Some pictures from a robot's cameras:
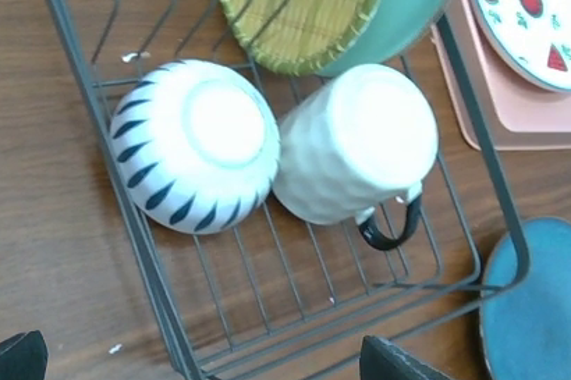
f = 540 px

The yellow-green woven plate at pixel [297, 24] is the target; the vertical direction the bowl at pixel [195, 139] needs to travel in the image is up.
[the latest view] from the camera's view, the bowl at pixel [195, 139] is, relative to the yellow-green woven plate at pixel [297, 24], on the left.
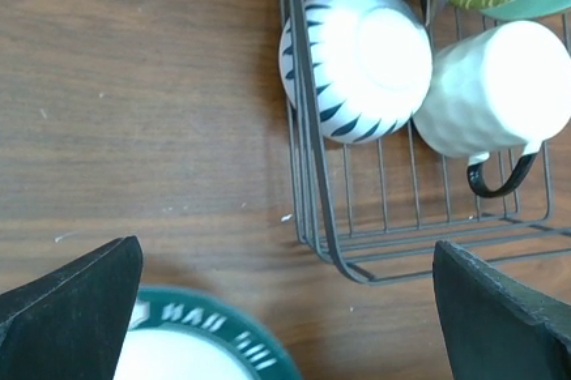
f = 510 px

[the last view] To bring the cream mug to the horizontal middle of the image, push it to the left.
